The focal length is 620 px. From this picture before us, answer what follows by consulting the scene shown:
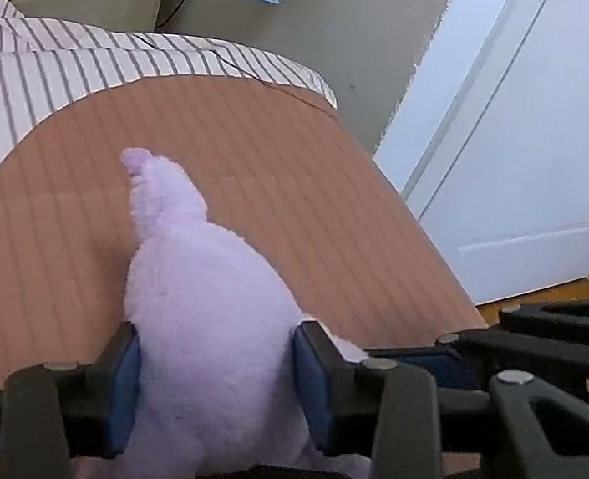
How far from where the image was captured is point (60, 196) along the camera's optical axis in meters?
0.285

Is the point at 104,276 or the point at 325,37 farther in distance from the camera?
the point at 325,37

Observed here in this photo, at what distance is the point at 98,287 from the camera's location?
25.8 centimetres

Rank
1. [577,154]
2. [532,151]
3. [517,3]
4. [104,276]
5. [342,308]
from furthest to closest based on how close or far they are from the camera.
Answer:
[577,154] > [532,151] > [517,3] > [342,308] > [104,276]

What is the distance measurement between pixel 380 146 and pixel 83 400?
68.3 centimetres

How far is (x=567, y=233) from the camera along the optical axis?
1202mm

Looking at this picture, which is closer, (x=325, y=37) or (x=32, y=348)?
(x=32, y=348)

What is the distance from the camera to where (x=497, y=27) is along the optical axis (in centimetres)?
67.1

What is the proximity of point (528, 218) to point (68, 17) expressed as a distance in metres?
0.937

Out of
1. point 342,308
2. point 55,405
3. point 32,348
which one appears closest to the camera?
point 55,405

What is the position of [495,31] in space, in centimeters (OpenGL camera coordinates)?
(24.0, 23.7, -67.5)

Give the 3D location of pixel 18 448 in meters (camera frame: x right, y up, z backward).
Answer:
(-0.035, -0.028, -0.073)

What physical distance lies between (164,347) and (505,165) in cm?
85.1

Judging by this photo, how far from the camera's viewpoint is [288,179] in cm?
35.5

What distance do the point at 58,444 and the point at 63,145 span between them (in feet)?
0.859

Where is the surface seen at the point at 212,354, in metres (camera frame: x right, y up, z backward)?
(-0.018, -0.026, -0.139)

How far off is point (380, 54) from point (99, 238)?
20.85 inches

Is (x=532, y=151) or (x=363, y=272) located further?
(x=532, y=151)

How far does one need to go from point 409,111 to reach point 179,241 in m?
0.603

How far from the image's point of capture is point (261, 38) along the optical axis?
0.923 m

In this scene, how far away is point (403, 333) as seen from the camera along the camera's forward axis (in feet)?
1.001

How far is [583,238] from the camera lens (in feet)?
4.178

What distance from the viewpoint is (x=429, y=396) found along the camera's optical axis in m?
0.095
